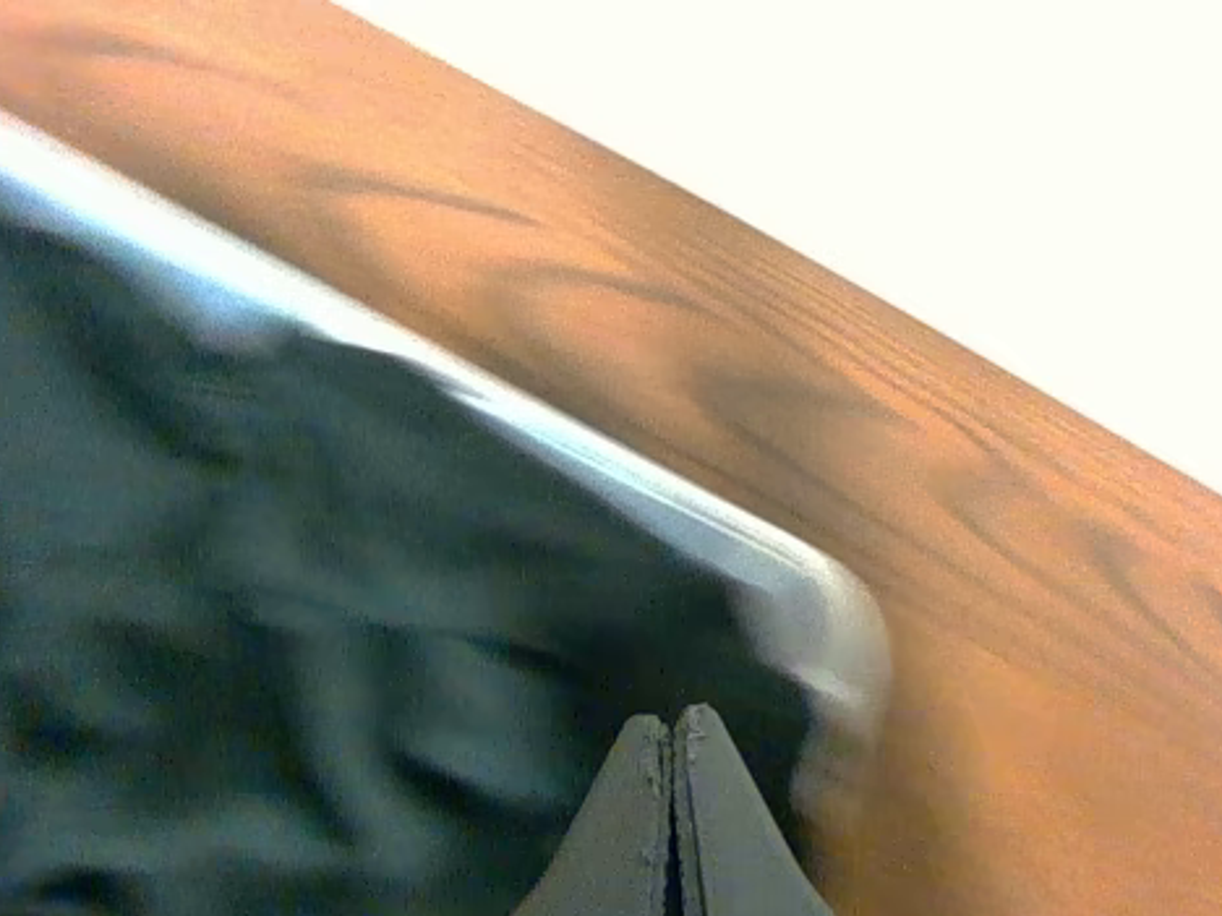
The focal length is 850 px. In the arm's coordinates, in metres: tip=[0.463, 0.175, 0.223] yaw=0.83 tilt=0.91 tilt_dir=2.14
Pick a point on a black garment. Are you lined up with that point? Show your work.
Black garment: pixel (262, 640)
Spot straight below the gripper: (504, 823)
Offset right in the picture ≈ -0.062 m
Offset up in the picture ≈ 0.041 m
Picture right, in the arm's axes = (cos(yaw), sin(yaw)) = (cos(0.83), sin(0.83)) = (0.675, 0.738)
Picture up, in the arm's axes = (-sin(yaw), cos(yaw)) = (-0.738, 0.675)
Move = offset right * picture right + offset up * picture up = -0.062 * (0.675, 0.738) + 0.041 * (-0.738, 0.675) = (-0.072, -0.018) m
New position = tip + move = (0.463, 0.175) + (-0.072, -0.018) = (0.391, 0.157) m
Distance to move = sqrt((-0.072)^2 + (-0.018)^2) = 0.074 m
Lined up (within 0.02 m)? 0.074 >= 0.02, so no
